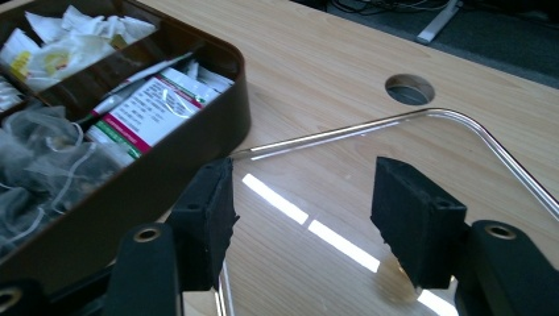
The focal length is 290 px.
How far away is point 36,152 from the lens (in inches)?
7.21

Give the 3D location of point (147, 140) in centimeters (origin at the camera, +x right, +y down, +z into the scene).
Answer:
(-9.0, -1.2, 19.6)

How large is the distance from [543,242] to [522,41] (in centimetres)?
172.7

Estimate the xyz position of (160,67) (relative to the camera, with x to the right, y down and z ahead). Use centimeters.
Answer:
(-9.7, -7.3, 23.3)

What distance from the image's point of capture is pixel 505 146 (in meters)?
0.248

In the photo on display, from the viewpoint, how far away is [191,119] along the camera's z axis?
0.614 feet

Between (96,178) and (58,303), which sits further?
(96,178)

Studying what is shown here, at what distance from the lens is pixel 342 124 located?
0.267 metres

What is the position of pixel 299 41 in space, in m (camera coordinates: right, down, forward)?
(0.026, -0.142, 0.349)

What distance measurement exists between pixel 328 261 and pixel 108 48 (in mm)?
271

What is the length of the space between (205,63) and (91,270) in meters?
0.186

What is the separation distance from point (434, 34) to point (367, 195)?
1574 millimetres

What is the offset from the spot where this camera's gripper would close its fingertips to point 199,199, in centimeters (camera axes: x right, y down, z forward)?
(-2.9, 0.4, -3.9)

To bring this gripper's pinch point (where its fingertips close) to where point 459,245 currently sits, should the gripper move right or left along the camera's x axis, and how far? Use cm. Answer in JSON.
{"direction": "right", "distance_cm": 3.5}

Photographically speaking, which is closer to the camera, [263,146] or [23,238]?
[23,238]

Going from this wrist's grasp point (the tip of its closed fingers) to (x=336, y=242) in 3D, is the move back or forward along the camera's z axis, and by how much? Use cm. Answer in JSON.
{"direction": "forward", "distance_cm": 8.8}

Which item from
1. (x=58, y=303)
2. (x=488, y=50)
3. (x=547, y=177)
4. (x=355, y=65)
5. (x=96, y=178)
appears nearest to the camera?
(x=58, y=303)

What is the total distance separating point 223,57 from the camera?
0.247 m

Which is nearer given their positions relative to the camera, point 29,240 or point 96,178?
point 29,240

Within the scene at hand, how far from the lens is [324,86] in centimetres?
29.9

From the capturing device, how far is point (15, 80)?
24.3cm

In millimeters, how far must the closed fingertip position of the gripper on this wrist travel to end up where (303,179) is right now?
120

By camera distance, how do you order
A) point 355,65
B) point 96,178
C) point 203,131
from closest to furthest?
point 96,178
point 203,131
point 355,65

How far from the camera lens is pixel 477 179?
228mm

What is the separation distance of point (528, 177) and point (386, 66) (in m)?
0.167

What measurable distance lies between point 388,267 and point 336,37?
0.276 metres

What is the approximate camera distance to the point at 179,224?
0.226ft
